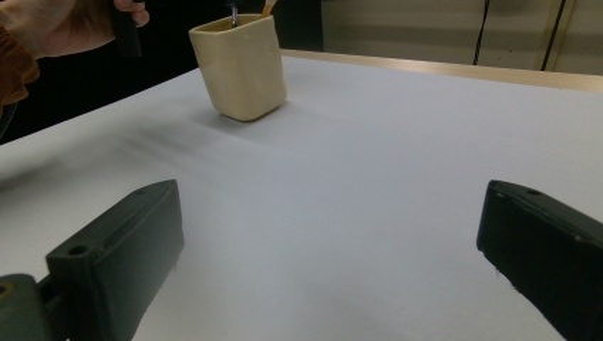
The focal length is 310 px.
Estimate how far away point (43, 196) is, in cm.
32.5
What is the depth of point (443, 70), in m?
0.47
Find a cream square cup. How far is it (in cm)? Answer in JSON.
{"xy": [238, 53], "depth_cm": 33.6}
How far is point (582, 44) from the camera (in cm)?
110.1
